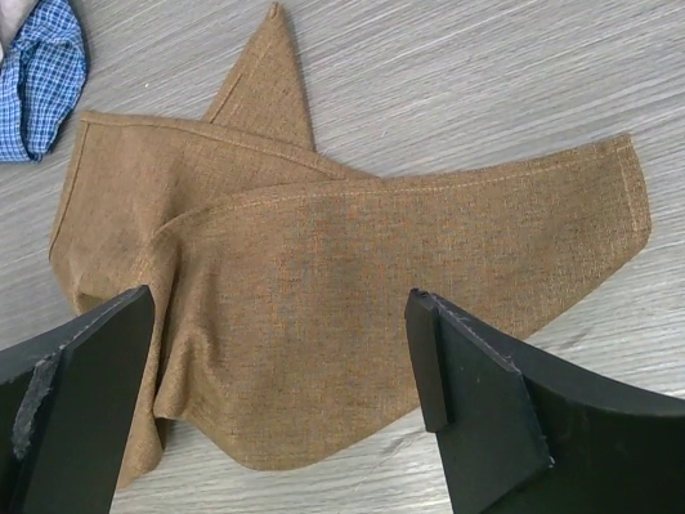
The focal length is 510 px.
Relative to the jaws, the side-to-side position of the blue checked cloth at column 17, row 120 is 0.218 meters left.
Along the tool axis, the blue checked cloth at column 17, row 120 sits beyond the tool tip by 0.252 meters.
